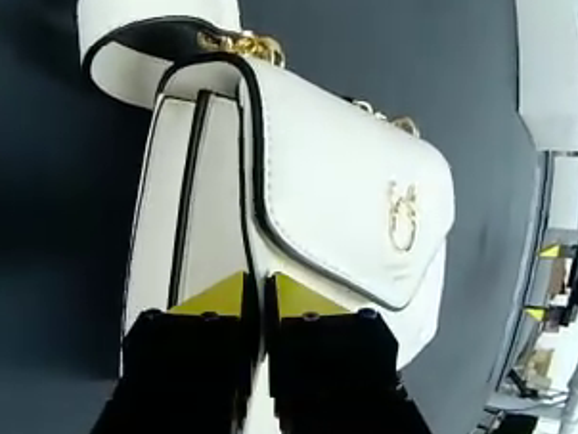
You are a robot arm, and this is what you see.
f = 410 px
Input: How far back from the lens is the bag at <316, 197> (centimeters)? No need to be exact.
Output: About 13 centimeters.
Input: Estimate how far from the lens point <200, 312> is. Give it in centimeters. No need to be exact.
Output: About 9 centimeters.
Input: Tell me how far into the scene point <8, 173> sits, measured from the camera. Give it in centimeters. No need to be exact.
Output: About 12 centimeters.
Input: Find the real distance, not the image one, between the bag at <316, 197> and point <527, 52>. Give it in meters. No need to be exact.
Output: About 0.80 meters.
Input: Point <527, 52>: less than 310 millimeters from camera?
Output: No.
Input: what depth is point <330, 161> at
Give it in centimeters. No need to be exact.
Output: About 13 centimeters.
